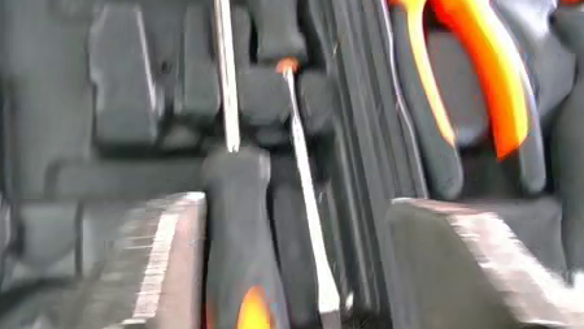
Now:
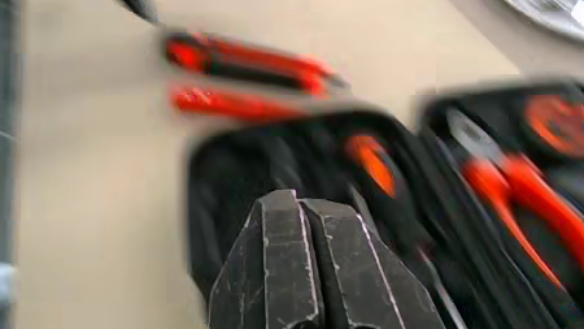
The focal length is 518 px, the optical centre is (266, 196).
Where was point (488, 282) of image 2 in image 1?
[359, 122]
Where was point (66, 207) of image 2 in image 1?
out of view
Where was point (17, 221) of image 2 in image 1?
out of view
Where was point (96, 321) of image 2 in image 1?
out of view
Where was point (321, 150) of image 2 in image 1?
out of view
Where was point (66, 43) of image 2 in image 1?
out of view
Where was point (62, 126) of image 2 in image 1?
out of view
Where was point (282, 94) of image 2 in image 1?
out of view
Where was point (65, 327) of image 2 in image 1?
out of view
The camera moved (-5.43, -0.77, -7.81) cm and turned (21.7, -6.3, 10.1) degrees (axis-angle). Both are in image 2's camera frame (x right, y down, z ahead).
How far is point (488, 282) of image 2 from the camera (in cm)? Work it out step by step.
In image 1: (359, 122)
Lens distortion: small
Without the rotation = (359, 122) rotated by (-21.7, 6.3, -10.1) degrees = (424, 299)
Disparity in x = 424 - 488 = -64 px
Pixels from centre = 424 - 266 = 158 px
Depth = (focal length · move right - pixels from centre · move ahead) / disparity = (518 · (-5.43) - 158 · (-7.81)) / (-64) = (-2812.74 - (-1233.98)) / (-64) = -1578.76 / (-64) = 24.7 cm
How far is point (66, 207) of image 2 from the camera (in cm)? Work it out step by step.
In image 1: out of view, so can't triangulate
Depth by eye ≈ 31.8 cm
